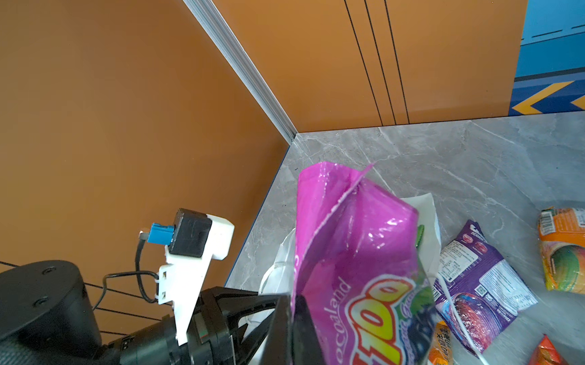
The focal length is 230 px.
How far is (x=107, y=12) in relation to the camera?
1.454ft

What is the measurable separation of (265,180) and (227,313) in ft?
2.041

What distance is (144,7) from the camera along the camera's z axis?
1.608 feet

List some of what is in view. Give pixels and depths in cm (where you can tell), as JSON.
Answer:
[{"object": "purple packet", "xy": [480, 282], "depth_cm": 35.1}, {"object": "magenta packet", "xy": [354, 244]}]

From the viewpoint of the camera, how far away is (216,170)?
0.658 m

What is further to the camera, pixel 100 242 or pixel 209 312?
pixel 100 242

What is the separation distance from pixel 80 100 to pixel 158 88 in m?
0.146

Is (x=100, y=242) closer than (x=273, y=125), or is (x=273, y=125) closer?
(x=100, y=242)

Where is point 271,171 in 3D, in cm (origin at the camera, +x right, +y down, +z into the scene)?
(-7.6, -3.8, 83.0)

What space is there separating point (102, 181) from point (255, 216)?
42.5cm

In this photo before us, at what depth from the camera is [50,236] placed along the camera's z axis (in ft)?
1.344

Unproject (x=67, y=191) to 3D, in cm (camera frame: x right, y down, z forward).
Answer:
(-41.9, 1.6, 42.1)

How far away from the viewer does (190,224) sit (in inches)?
7.06

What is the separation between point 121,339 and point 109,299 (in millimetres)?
408

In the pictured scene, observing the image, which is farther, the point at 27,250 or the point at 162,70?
the point at 162,70

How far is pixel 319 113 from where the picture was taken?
0.751 metres

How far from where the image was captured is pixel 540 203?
1.293ft

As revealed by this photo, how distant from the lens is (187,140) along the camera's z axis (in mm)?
587
